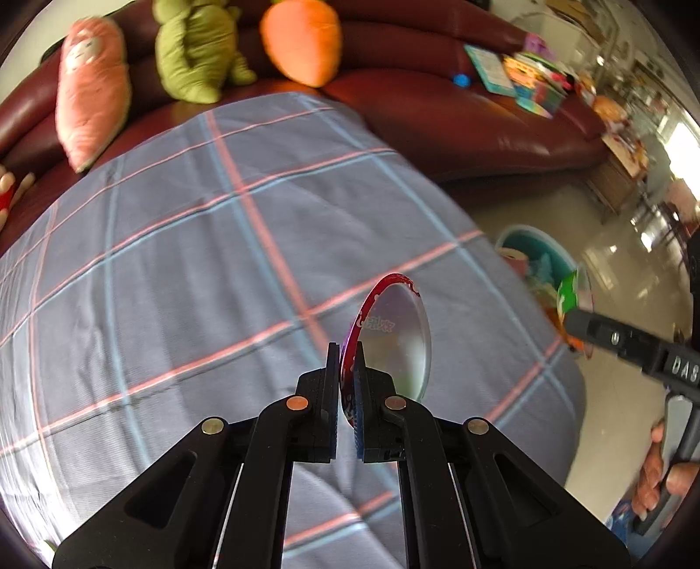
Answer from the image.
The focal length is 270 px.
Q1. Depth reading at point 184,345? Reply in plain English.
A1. About 7.1 inches.

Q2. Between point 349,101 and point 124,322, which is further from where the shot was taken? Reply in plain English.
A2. The farther one is point 349,101.

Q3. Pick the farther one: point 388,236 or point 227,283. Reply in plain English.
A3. The farther one is point 388,236.

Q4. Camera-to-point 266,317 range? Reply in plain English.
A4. Depth: 7.9 inches.

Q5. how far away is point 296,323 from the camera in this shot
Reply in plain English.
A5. It's roughly 7.8 inches from the lens.

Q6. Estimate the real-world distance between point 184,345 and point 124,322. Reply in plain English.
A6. I get 2.9 inches.

